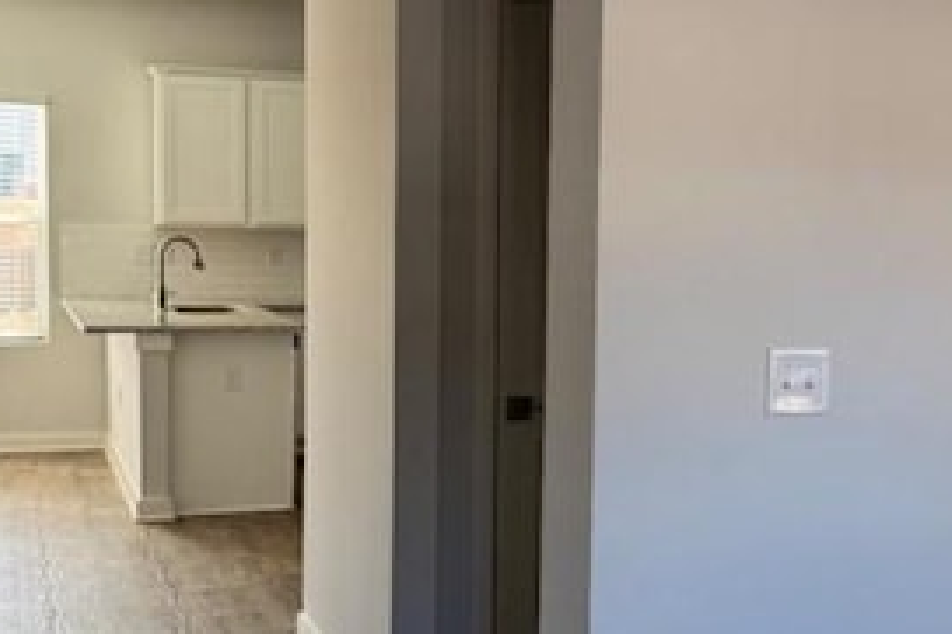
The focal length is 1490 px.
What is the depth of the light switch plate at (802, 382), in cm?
259.0
